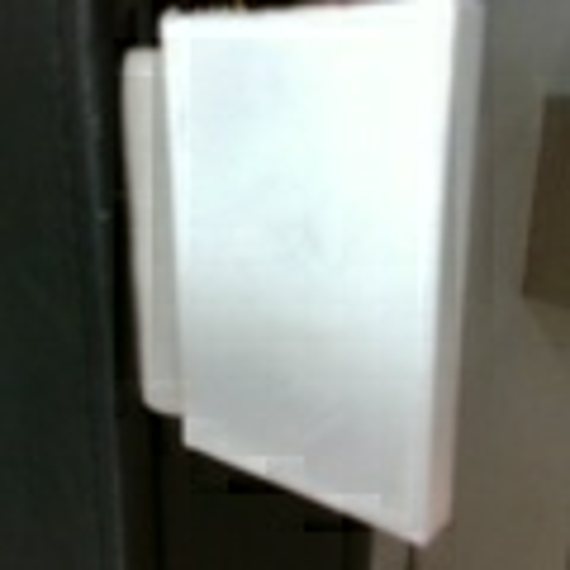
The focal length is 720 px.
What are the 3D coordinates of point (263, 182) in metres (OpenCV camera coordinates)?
(-0.004, -0.011, 0.064)

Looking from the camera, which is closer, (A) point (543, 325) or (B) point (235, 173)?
(B) point (235, 173)

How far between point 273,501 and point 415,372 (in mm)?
55

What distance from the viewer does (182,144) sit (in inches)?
2.70

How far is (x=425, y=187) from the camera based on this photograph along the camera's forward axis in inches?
2.11

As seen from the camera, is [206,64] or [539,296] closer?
[206,64]

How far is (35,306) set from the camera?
9.9 centimetres

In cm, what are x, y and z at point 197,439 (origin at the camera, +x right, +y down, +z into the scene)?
(-1.2, 1.4, 7.7)

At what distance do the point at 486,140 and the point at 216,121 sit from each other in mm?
63

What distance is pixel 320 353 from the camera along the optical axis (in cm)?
6.4

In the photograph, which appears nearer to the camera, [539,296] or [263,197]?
[263,197]

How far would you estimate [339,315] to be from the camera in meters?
0.061

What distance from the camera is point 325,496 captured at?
67 mm

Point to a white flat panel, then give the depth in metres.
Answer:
(315, 249), 0.062 metres

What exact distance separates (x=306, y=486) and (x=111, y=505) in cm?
3.7

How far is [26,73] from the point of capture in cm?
8.7

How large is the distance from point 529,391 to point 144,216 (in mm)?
89

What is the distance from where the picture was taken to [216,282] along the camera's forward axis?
0.070 meters
